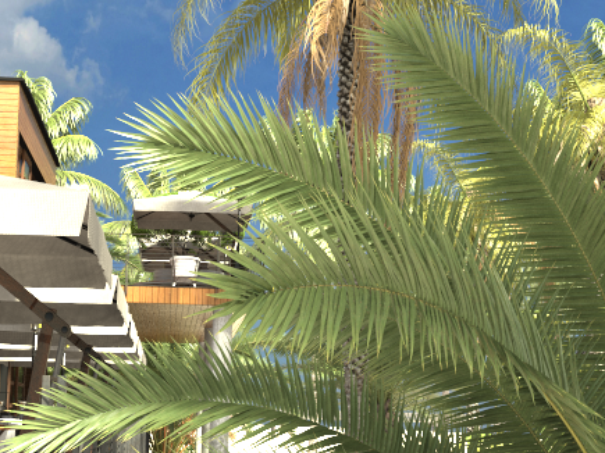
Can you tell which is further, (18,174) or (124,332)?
(18,174)

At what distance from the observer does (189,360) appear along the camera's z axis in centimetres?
464

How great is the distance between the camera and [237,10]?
72.8 feet

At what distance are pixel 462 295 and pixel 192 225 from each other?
23.8 m

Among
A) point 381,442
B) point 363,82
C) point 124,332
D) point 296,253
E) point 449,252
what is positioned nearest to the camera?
point 296,253

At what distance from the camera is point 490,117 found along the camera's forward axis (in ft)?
16.4

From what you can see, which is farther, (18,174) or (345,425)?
(18,174)

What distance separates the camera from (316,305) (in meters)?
2.79

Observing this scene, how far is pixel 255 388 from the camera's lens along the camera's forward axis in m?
4.59

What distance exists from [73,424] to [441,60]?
2.09 metres

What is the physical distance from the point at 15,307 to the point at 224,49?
39.6 ft

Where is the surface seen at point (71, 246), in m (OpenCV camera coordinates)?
(-1.48, 0.13, 7.85)

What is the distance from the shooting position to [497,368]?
3.10 meters

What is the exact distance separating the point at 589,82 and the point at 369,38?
17.4m

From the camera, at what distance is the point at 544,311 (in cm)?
430

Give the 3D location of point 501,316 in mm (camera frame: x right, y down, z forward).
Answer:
(537, 245, 3381)

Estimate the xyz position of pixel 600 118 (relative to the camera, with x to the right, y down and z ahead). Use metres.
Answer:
(4.79, -1.72, 20.50)

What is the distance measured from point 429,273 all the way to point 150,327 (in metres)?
26.1

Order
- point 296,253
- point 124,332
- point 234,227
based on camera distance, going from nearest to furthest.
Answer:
point 296,253, point 124,332, point 234,227

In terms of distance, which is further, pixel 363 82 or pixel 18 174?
pixel 18 174

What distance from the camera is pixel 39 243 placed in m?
7.80

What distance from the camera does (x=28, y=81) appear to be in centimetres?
4712

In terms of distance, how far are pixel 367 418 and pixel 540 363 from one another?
44.9 inches
